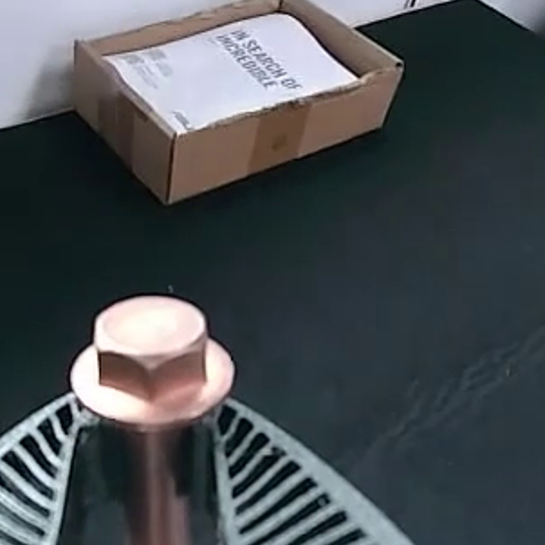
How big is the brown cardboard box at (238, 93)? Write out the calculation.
Physical size: about 20.0 cm
Opposite edges: (94, 129), (392, 56)
Size in the image = sqrt((392 - 94)^2 + (129 - 56)^2) = 307 px
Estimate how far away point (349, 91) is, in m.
0.52
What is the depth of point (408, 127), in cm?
59.4
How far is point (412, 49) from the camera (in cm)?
67.9
